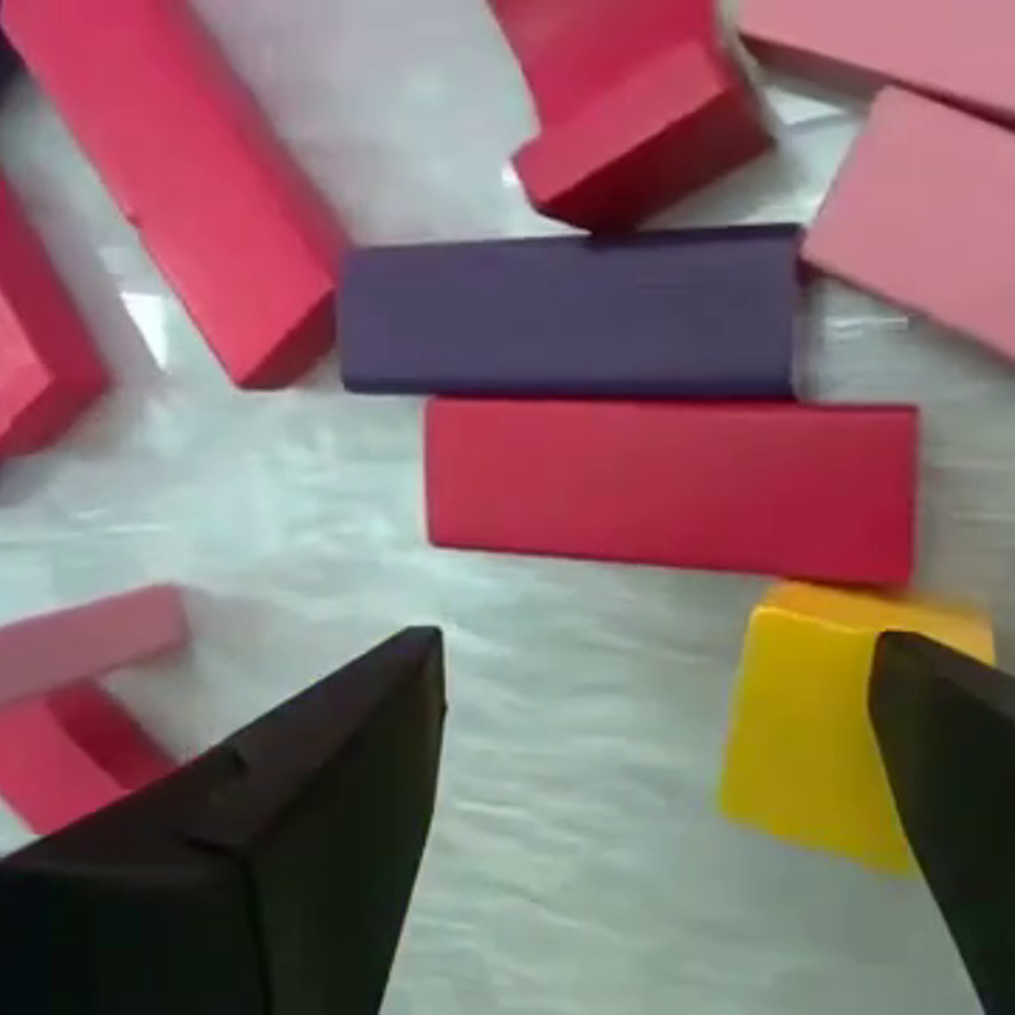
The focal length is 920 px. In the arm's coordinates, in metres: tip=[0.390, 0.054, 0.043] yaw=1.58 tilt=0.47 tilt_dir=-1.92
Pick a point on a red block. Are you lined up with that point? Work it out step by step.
Red block: at (726, 489)
Going straight down, the gripper lands at: (769, 577)
Gap right in the image: about -0.003 m
Gap up in the image: about 0.016 m
Image right, in the arm's axes = (cos(yaw), sin(yaw)) = (cos(1.58), sin(1.58)) = (-0.009, 1.000)
Image up, in the arm's axes = (-sin(yaw), cos(yaw)) = (-1.000, -0.009)
Move = gap right * image right + gap up * image up = -0.003 * (-0.009, 1.000) + 0.016 * (-1.000, -0.009) = (-0.016, -0.003) m
New position = tip + move = (0.390, 0.054) + (-0.016, -0.003) = (0.374, 0.051) m
Distance to move = sqrt((-0.016)^2 + (-0.003)^2) = 0.016 m
Lined up (within 0.02 m)? 0.016 < 0.02, so yes
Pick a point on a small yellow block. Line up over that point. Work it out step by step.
Small yellow block: at (807, 793)
Going straight down, the gripper lands at: (769, 577)
Gap right in the image: about 0.015 m
Gap up in the image: about -0.018 m
Image right, in the arm's axes = (cos(yaw), sin(yaw)) = (cos(1.58), sin(1.58)) = (-0.009, 1.000)
Image up, in the arm's axes = (-sin(yaw), cos(yaw)) = (-1.000, -0.009)
Move = gap right * image right + gap up * image up = 0.015 * (-0.009, 1.000) + (-0.018) * (-1.000, -0.009) = (0.018, 0.015) m
New position = tip + move = (0.390, 0.054) + (0.018, 0.015) = (0.408, 0.069) m
Distance to move = sqrt(0.018^2 + 0.015^2) = 0.023 m
Lined up already (within 0.02 m)? 0.023 >= 0.02, so no
